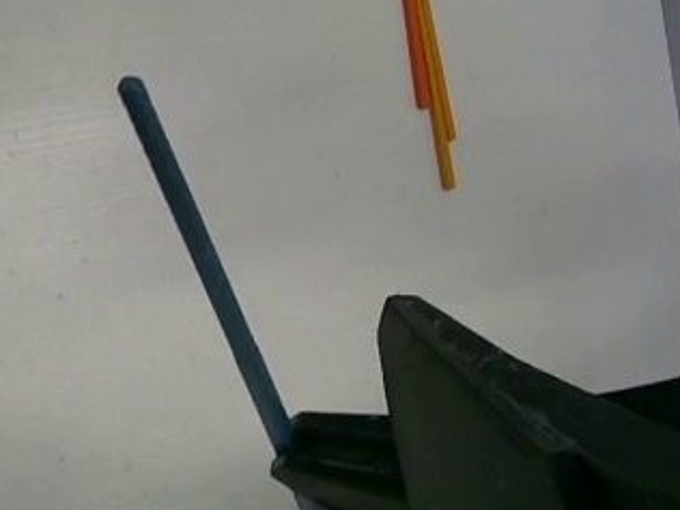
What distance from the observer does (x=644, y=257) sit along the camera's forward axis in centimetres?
70.7

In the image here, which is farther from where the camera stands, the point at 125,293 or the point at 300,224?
the point at 300,224

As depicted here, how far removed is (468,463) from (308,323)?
0.361 m

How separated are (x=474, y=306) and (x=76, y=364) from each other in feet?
0.919

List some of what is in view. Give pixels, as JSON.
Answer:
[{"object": "slim teal utensil", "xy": [207, 265]}]

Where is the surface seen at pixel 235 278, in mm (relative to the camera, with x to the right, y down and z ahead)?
(-54, 12, 432)

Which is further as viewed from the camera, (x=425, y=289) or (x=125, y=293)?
(x=425, y=289)

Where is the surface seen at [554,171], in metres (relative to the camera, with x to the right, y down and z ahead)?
(0.150, -0.061, 0.627)

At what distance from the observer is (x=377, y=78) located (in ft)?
1.662

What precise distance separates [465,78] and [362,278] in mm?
160

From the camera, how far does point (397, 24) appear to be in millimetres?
519

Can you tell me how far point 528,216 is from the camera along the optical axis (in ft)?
1.982

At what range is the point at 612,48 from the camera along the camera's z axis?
68.4 cm

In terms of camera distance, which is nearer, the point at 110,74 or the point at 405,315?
the point at 405,315

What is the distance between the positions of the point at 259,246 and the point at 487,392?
0.348 m

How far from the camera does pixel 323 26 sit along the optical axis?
1.569 feet

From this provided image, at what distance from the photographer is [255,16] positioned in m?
0.443

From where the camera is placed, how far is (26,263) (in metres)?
0.355
